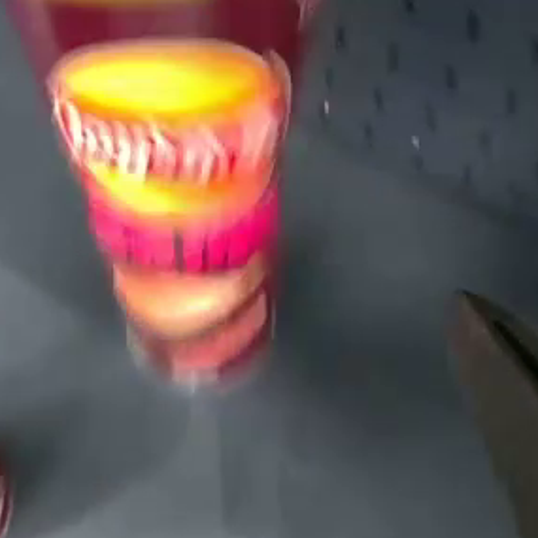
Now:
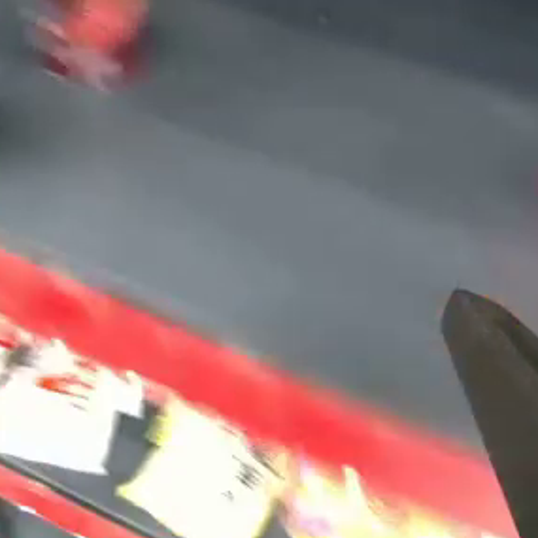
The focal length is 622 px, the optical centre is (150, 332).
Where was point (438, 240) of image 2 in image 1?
out of view
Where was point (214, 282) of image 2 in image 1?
out of view
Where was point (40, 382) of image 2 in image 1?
hidden
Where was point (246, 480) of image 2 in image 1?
out of view
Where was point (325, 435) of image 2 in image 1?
out of view
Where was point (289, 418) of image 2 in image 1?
out of view
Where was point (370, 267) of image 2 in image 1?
out of view
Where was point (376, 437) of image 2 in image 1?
out of view
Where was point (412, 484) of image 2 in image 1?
out of view
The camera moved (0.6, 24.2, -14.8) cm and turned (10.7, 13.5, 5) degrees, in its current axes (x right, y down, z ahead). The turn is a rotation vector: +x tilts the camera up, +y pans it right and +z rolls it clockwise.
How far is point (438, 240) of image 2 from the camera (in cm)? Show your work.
Match in image 1: out of view, so can't triangulate
Estimated depth: about 34.8 cm
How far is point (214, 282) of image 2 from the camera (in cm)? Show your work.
Match in image 1: out of view, so can't triangulate
Estimated depth: about 31.9 cm
